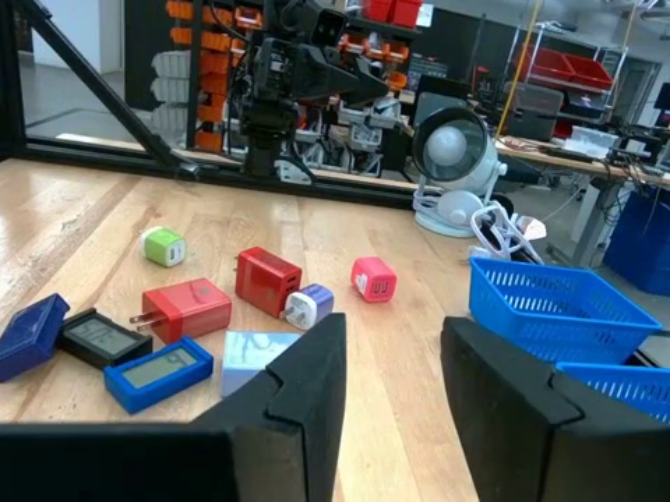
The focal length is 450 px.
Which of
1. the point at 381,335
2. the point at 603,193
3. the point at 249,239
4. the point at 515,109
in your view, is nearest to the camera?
the point at 381,335

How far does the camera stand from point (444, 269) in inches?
22.57

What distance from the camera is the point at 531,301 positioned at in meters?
0.49

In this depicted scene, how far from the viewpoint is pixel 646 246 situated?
281.3 cm

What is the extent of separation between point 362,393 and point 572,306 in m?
0.29

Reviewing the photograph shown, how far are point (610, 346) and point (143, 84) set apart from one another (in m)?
4.25

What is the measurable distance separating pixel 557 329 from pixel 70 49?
2.249ft

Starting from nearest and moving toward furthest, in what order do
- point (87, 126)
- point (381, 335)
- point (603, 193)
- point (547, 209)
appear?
point (381, 335), point (603, 193), point (87, 126), point (547, 209)

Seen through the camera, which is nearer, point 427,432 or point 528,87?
point 427,432

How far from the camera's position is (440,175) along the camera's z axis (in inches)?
26.01

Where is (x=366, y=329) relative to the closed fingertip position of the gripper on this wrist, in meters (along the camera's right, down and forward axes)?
(0.016, 0.055, 0.310)

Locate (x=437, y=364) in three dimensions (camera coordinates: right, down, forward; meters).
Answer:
(0.089, 0.098, 0.388)

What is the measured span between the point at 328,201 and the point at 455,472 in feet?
1.70

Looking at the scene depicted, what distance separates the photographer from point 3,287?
38.1 cm

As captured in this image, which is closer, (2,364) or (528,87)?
(2,364)

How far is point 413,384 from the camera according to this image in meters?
0.36

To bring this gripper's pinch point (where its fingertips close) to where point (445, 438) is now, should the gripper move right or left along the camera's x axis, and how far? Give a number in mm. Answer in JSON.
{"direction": "right", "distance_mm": 64}

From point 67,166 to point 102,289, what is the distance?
0.37 metres

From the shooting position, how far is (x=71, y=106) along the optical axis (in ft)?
13.10

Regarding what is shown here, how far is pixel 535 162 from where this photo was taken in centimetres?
236.1

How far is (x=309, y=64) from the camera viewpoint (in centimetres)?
51.9

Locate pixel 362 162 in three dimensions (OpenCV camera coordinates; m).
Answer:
(0.148, -0.477, 2.436)

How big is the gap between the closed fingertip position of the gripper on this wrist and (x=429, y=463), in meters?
0.22

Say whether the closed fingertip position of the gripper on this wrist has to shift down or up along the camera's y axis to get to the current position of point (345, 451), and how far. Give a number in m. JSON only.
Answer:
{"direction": "down", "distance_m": 0.110}

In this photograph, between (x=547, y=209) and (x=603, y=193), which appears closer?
(x=603, y=193)

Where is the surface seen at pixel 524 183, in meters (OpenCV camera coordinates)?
(1.332, -0.477, 3.143)

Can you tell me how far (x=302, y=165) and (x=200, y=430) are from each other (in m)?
0.74
